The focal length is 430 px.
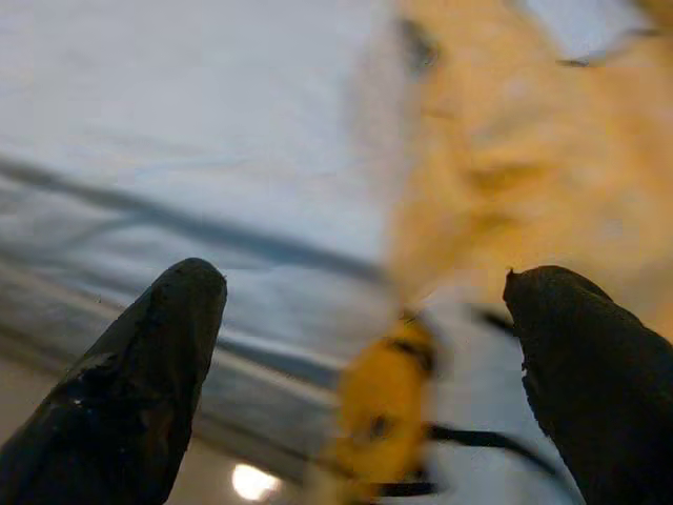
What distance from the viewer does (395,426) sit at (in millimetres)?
182

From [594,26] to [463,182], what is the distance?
137mm

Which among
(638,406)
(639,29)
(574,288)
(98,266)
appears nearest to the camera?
(638,406)

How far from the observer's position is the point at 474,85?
0.218 m

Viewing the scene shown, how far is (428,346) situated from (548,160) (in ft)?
0.348

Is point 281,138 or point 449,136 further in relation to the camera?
point 281,138

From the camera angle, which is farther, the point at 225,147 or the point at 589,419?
the point at 225,147

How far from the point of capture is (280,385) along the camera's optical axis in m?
0.309

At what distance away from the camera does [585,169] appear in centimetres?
20.0

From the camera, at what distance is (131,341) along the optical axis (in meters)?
0.066

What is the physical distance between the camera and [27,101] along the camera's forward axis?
316mm

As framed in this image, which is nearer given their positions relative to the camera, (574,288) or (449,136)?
(574,288)

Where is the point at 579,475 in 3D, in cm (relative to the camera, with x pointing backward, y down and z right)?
(-7.5, 3.9, 4.3)

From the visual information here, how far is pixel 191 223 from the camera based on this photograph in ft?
0.883

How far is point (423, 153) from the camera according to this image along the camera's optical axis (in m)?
0.227

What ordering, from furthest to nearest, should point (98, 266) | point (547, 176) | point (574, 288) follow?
point (98, 266), point (547, 176), point (574, 288)

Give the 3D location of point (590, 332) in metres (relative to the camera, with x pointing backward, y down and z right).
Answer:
(-0.075, 0.014, 0.045)

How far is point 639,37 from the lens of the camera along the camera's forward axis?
0.801 feet

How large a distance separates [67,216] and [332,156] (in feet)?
0.600

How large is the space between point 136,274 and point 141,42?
201 millimetres

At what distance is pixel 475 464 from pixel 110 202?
0.256m

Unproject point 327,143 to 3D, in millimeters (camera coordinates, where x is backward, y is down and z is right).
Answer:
(-285, -71, -4)

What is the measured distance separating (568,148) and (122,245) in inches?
10.65
